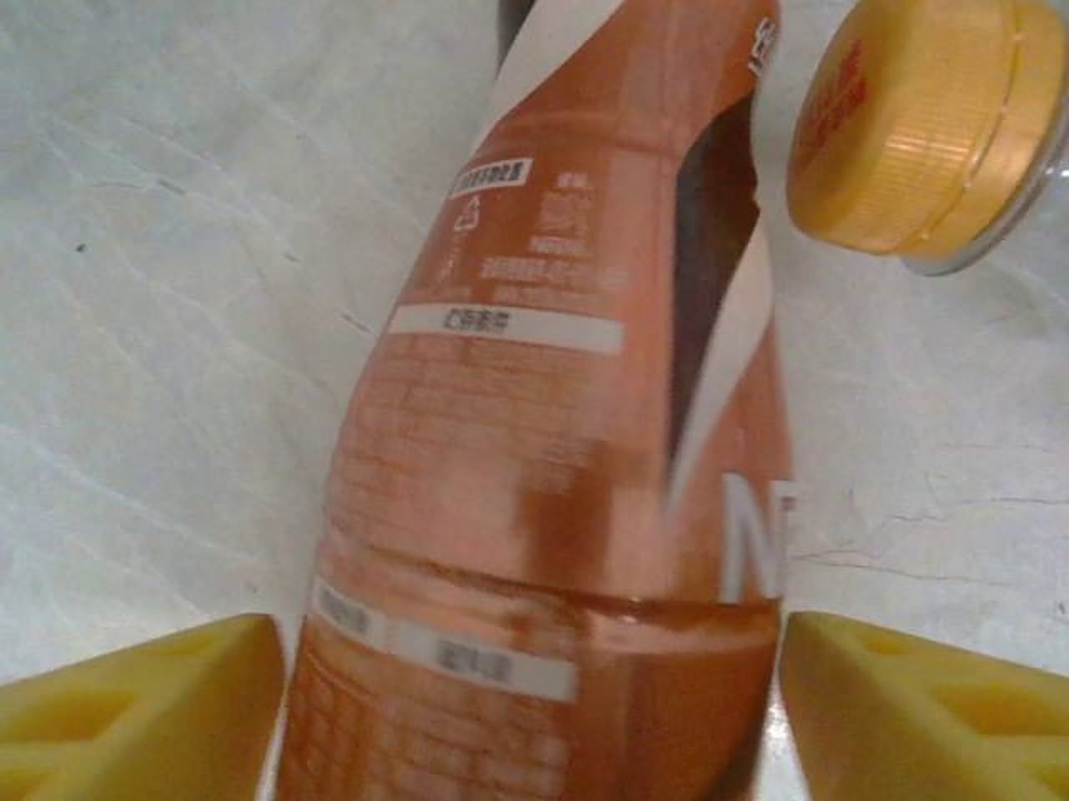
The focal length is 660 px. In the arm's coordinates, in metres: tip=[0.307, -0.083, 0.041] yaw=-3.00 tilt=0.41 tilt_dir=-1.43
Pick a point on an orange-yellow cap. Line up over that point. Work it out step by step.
Orange-yellow cap: at (919, 119)
Spot straight below the gripper: (530, 650)
Error right in the image ≈ 0.041 m
Error up in the image ≈ 0.066 m
Image right, in the arm's axes = (cos(yaw), sin(yaw)) = (cos(-3.00), sin(-3.00)) = (-0.990, -0.141)
Image up, in the arm's axes = (-sin(yaw), cos(yaw)) = (0.141, -0.990)
Move = error right × image right + error up × image up = 0.041 × (-0.990, -0.141) + 0.066 × (0.141, -0.990) = (-0.031, -0.071) m
Goal = tip + move = (0.307, -0.083) + (-0.031, -0.071) = (0.276, -0.154) m
Length of the move = √((-0.031)² + (-0.071)²) = 0.077 m
Lined up to begin with (within 0.02 m)? 0.077 ≥ 0.02, so no
